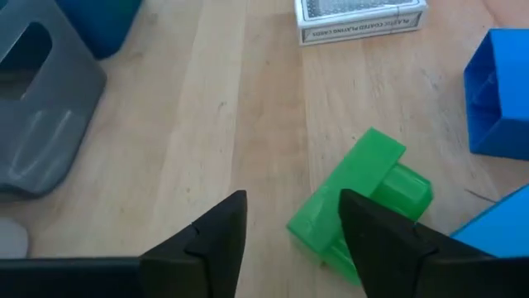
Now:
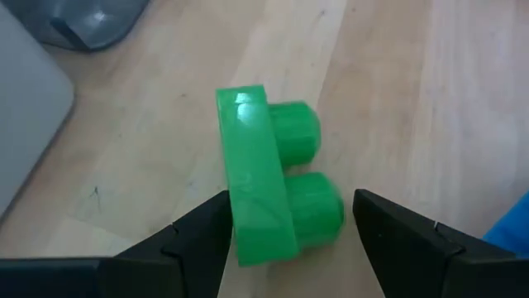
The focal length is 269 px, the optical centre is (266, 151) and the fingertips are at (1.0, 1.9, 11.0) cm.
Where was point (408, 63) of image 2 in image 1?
[294, 124]
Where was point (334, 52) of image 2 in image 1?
[236, 133]
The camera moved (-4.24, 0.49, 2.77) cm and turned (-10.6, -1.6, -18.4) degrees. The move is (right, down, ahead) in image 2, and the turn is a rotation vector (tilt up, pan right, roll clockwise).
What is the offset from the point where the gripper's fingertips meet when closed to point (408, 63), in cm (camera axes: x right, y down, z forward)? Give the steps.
Same point in image 1: (294, 124)
Lens distortion: small
Corrected for the turn = (294, 124) rotated by (10.6, 1.6, 18.4) degrees = (318, 85)
Disparity in x = 318 - 408 = -90 px
Pixels from centre = 318 - 266 = 52 px
Depth = (focal length × move right - pixels from centre × move ahead) / disparity = (269 × (-4.24) - 52 × 2.77) / (-90) = (-1140.56 - 144.04) / (-90) = -1284.6 / (-90) = 14.3 cm
Right of the camera = (x - centre x) × depth / focal length = (408 - 266) × 14.3 / 269 = 7.5 cm
Down from the camera = (y - centre y) × depth / focal length = (63 - 151) × 14.3 / 269 = -4.7 cm
Offset = (right, down, depth) - fingertips = (7.5, -4.7, 14.3) - (1.0, 1.9, 11.0) = (6.5, -6.6, 3.3) cm
Between the fingers? no
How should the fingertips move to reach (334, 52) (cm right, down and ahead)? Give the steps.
Same point in image 1: (236, 133)
Lens distortion: small
Corrected for the turn = (236, 133) rotated by (10.6, 1.6, 18.4) degrees = (258, 75)
Disparity in x = 258 - 334 = -76 px
Pixels from centre = 258 - 266 = -8 px
Depth = (focal length × move right - pixels from centre × move ahead) / disparity = (269 × (-4.24) - (-8) × 2.77) / (-76) = (-1140.56 - (-22.16)) / (-76) = -1118.4 / (-76) = 14.7 cm
Right of the camera = (x - centre x) × depth / focal length = (334 - 266) × 14.7 / 269 = 3.7 cm
Down from the camera = (y - centre y) × depth / focal length = (52 - 151) × 14.7 / 269 = -5.4 cm
Offset = (right, down, depth) - fingertips = (3.7, -5.4, 14.7) - (1.0, 1.9, 11.0) = (2.7, -7.3, 3.7) cm
Between the fingers? no
